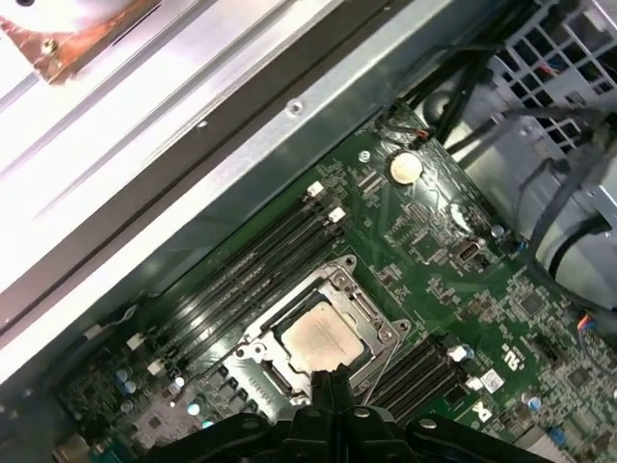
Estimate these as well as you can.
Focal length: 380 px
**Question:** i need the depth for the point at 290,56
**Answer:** About 100 mm from the camera.

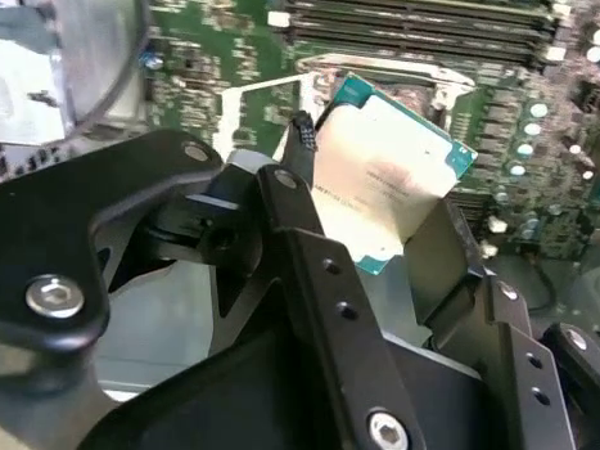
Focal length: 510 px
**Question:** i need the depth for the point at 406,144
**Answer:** About 148 mm from the camera.

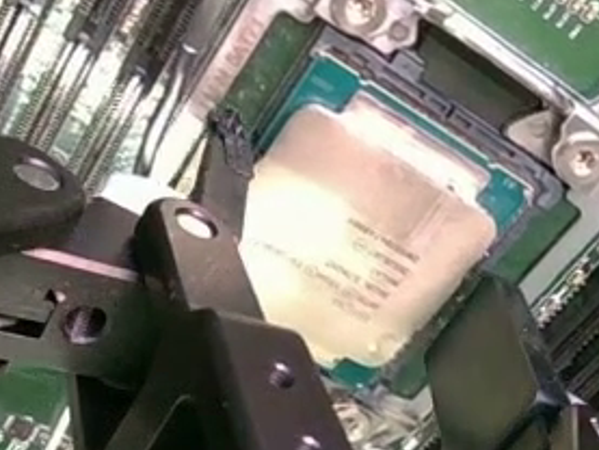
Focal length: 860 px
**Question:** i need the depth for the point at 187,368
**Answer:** About 91 mm from the camera.

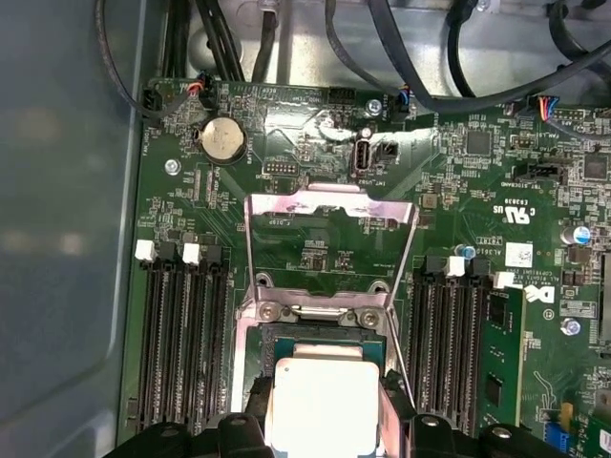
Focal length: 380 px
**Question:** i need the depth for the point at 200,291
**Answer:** About 177 mm from the camera.

